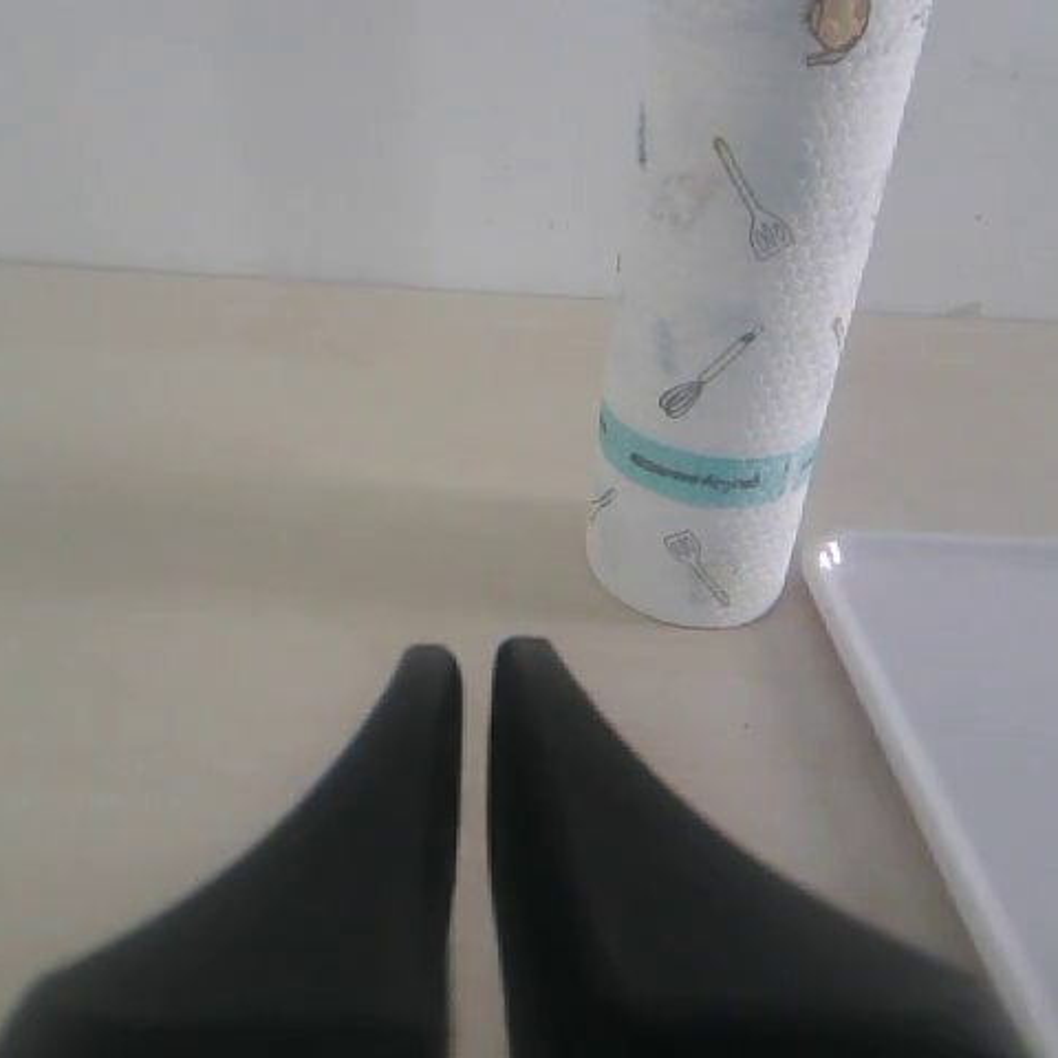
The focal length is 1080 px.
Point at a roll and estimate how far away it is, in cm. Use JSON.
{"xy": [772, 109], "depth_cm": 31.2}
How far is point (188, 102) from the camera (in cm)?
62.3
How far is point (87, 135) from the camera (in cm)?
63.3
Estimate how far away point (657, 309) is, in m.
0.361
